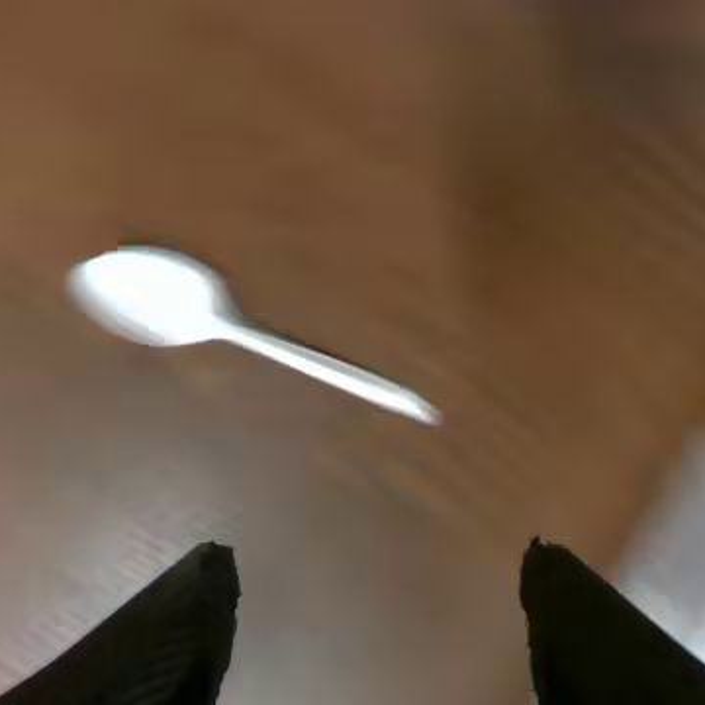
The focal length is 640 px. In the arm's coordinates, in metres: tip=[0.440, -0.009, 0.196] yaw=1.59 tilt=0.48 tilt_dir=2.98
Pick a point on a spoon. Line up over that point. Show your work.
Spoon: at (153, 294)
Going straight down, the gripper lands at: (329, 432)
Offset right in the picture: about -0.079 m
Offset up in the picture: about 0.063 m
Picture right, in the arm's axes = (cos(yaw), sin(yaw)) = (cos(1.59), sin(1.59)) = (-0.019, 1.000)
Picture up, in the arm's axes = (-sin(yaw), cos(yaw)) = (-1.000, -0.019)
Move = offset right * picture right + offset up * picture up = -0.079 * (-0.019, 1.000) + 0.063 * (-1.000, -0.019) = (-0.061, -0.080) m
Goal = tip + move = (0.440, -0.009) + (-0.061, -0.080) = (0.379, -0.089) m
Length of the move = sqrt((-0.061)^2 + (-0.080)^2) = 0.101 m
Lined up before the move (within 0.02 m)? 0.101 >= 0.02, so no
